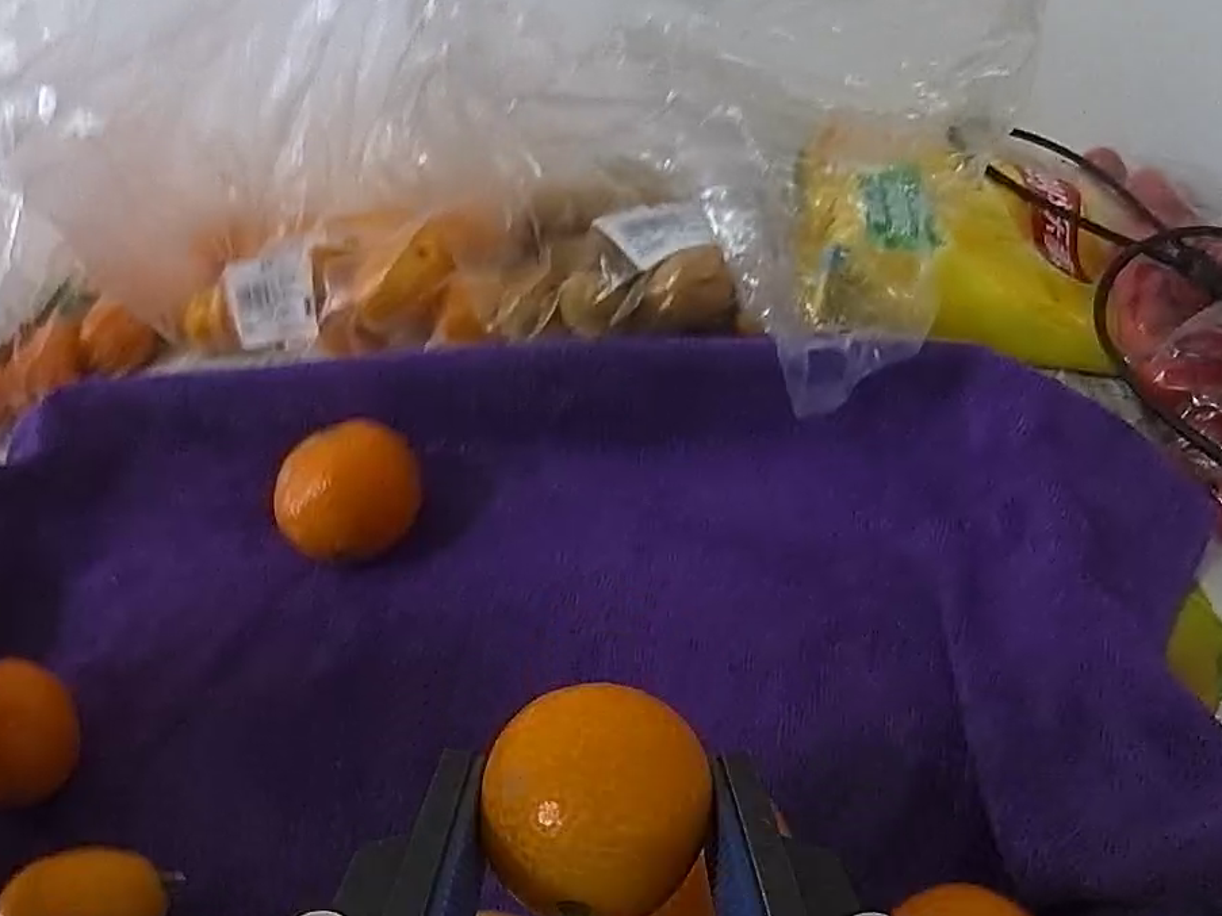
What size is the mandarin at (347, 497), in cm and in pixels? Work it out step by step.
True span: about 3.9 cm
Edge pixels: (347, 421), (347, 560)
Span in the image = 560 - 421 = 139 px
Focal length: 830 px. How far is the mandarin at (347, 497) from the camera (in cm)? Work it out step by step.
Depth = focal length * true span / span in the image = 830 * 3.9 / 139 = 23.3 cm
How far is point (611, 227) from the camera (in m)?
0.275
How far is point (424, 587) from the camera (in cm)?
22.1
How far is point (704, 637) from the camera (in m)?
0.197
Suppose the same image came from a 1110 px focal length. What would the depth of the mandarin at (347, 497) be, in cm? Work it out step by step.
Depth = focal length * true span / span in the image = 1110 * 3.9 / 139 = 31.1 cm
